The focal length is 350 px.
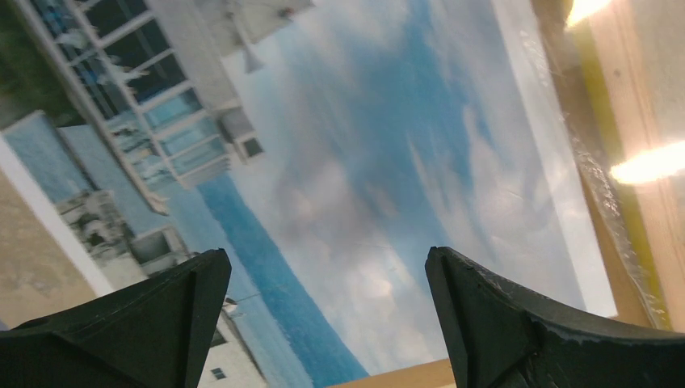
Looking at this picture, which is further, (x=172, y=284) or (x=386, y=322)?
(x=386, y=322)

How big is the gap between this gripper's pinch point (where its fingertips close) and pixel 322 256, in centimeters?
6.0

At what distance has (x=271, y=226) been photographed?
20.4 centimetres

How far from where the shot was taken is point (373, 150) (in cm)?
18.2

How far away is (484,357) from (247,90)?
0.157 metres

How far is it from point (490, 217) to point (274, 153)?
0.122 metres

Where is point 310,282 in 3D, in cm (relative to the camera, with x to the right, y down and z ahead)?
(-2.3, 5.2, 21.4)

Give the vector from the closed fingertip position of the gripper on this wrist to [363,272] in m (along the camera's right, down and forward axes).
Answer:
(0.017, 0.019, 0.059)

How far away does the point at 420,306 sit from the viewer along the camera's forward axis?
0.210 metres

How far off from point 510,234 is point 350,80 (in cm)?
11.9

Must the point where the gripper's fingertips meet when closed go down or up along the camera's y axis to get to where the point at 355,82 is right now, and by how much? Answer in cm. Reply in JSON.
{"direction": "up", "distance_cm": 8.2}

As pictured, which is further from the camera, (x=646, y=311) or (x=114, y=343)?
(x=646, y=311)

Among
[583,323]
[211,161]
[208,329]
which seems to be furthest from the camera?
[211,161]

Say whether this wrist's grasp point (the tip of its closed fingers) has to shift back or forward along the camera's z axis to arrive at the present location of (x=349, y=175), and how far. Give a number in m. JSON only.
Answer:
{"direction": "forward", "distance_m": 0.040}

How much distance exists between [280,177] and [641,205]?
19.0 centimetres

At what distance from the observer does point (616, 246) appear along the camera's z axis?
0.185m

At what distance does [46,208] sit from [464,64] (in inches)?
10.32

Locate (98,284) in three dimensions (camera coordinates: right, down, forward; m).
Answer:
(-0.169, 0.059, 0.234)

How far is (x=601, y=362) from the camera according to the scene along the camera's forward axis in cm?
5.3

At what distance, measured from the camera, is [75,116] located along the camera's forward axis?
0.194 m

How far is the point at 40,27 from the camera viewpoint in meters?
0.180

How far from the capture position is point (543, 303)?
0.280 feet

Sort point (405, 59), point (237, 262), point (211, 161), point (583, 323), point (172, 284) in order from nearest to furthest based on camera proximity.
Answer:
point (583, 323) → point (172, 284) → point (405, 59) → point (211, 161) → point (237, 262)

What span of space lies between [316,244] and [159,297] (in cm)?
11.5

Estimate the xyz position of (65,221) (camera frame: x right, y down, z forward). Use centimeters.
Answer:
(-18.0, 1.5, 21.9)

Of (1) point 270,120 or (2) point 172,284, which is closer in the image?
(2) point 172,284

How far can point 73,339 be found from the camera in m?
0.065
